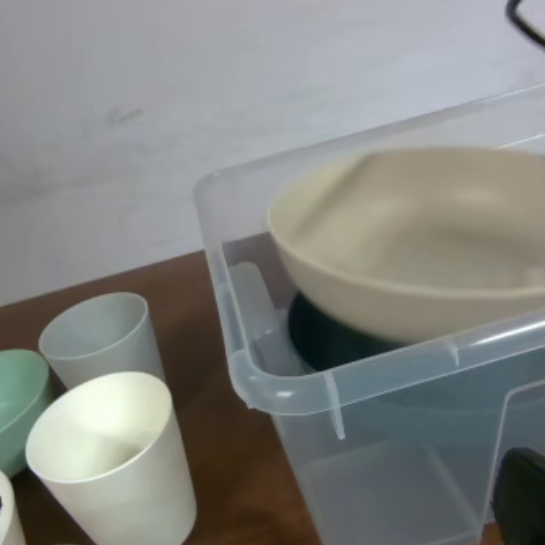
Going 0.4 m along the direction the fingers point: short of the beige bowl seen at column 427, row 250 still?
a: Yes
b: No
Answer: b
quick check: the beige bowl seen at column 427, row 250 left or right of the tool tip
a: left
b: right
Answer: b
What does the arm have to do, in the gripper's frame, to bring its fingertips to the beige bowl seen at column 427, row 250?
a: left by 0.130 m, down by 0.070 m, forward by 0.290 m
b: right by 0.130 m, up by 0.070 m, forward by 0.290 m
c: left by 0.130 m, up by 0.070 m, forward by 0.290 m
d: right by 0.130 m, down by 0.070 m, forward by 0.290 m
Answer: d
